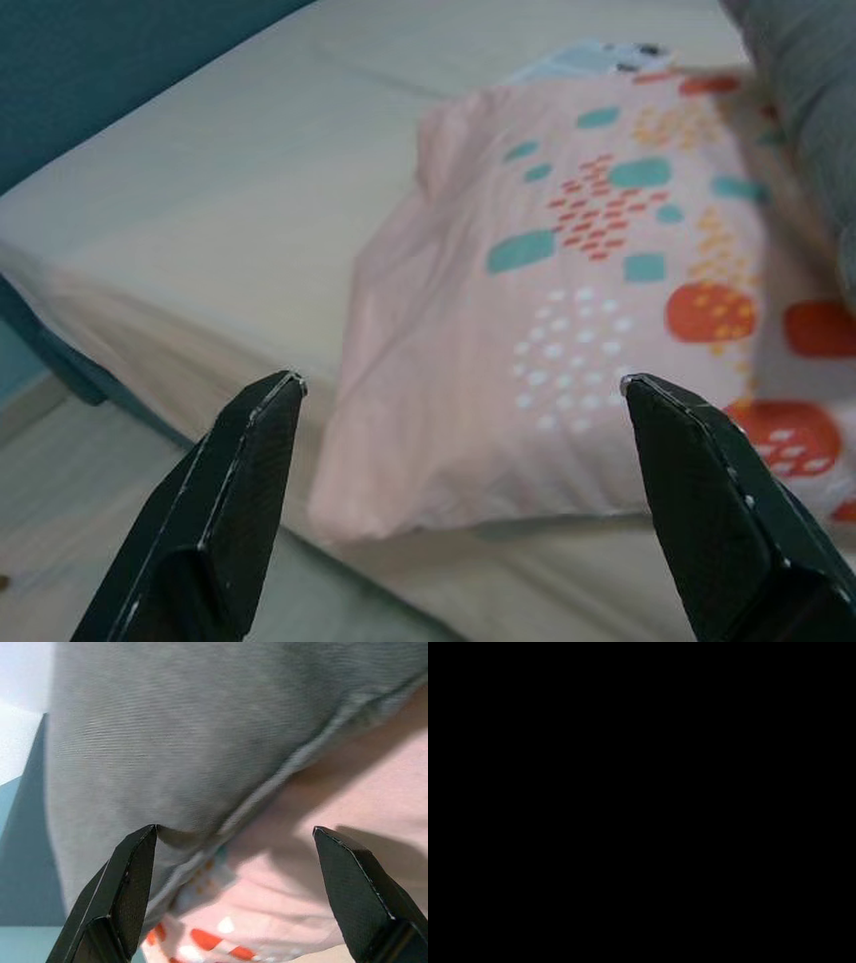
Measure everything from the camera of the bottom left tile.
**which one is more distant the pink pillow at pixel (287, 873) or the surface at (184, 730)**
pink pillow at pixel (287, 873)

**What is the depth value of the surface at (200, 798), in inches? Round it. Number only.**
3

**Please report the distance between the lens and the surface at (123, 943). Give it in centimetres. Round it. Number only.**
7

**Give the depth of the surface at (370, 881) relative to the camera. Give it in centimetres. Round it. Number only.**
8

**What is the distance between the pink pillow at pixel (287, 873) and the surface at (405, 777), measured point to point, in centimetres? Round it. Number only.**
7

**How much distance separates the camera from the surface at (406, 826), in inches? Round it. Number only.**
5

